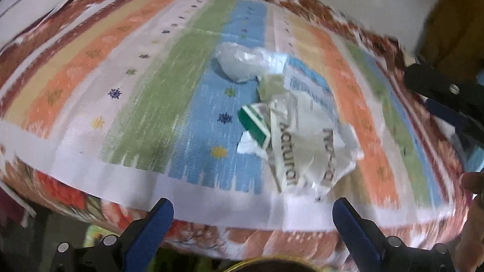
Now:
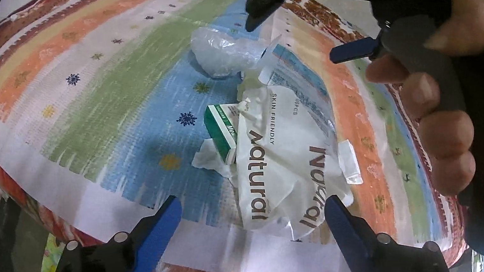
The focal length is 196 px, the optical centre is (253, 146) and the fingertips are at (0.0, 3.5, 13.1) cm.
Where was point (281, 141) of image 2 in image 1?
[303, 127]
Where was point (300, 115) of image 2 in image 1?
[314, 110]
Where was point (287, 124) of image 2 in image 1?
[306, 116]
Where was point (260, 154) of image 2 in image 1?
[288, 138]
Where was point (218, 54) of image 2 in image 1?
[242, 65]
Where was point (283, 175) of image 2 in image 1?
[306, 150]
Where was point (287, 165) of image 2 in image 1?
[308, 143]
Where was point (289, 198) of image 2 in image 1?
[311, 167]
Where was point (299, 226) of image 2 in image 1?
[320, 187]
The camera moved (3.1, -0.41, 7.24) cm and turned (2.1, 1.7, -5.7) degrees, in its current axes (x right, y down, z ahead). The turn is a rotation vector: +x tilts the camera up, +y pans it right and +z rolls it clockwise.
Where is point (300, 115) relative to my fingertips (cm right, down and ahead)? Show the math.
In image 1: (314, 110)
Lens distortion: too large to triangulate
Estimated depth ≈ 13.6 cm
Right of the camera = (x − centre x) × depth / focal length = (300 − 253) × 13.6 / 196 = 3.3 cm
Down from the camera = (y − centre y) × depth / focal length = (115 − 146) × 13.6 / 196 = -2.2 cm
From the fingertips = (right, down, depth) − fingertips = (3.3, -2.2, 13.6) − (0.0, 3.5, 13.1) = (3.3, -5.7, 0.5) cm
Between the fingers? no
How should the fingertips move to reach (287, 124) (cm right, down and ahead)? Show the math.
In image 1: (306, 116)
Lens distortion: too large to triangulate
Estimated depth ≈ 13.8 cm
Right of the camera = (x − centre x) × depth / focal length = (287 − 253) × 13.8 / 196 = 2.4 cm
Down from the camera = (y − centre y) × depth / focal length = (124 − 146) × 13.8 / 196 = -1.5 cm
From the fingertips = (right, down, depth) − fingertips = (2.4, -1.5, 13.8) − (0.0, 3.5, 13.1) = (2.4, -5.0, 0.7) cm
Between the fingers? no
